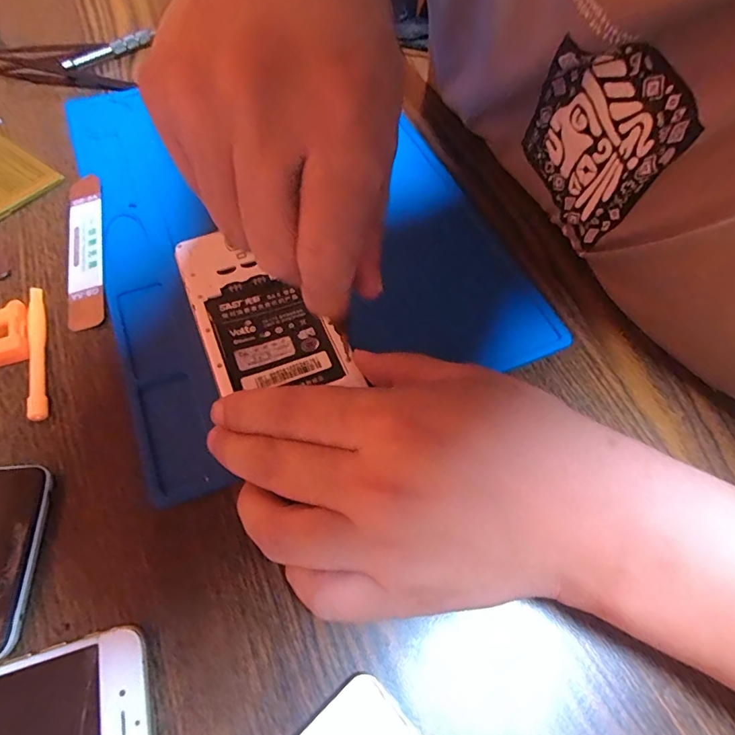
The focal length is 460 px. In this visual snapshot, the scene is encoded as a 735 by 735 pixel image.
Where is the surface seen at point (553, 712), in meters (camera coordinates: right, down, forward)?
(0.071, 0.132, 0.174)

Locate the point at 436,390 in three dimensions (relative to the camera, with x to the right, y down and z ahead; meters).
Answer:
(0.025, 0.008, 0.167)

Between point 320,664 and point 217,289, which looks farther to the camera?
point 217,289

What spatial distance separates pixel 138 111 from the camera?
1.104 feet

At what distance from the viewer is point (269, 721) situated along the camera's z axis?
170 mm

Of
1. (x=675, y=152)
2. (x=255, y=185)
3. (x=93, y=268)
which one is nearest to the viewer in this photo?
(x=255, y=185)

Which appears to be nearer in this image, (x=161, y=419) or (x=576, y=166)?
(x=161, y=419)

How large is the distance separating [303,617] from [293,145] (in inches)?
6.91

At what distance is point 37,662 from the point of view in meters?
0.170

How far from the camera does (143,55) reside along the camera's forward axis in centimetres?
38.4

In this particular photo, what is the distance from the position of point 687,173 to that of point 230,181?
0.186 meters

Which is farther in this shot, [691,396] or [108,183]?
[108,183]

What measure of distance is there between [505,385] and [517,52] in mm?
187

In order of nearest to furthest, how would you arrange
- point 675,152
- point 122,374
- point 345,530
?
point 345,530 < point 675,152 < point 122,374

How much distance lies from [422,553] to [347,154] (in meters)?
0.130

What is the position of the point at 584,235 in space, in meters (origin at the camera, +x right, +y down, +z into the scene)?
(0.126, -0.077, 0.266)

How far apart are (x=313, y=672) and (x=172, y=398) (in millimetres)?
140

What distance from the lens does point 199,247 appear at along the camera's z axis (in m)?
0.267

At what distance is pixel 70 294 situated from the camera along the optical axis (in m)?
0.260

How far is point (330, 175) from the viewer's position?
5.34 inches

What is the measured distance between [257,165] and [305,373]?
118 mm

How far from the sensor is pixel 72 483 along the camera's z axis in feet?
0.692

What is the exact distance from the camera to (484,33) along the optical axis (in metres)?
0.263
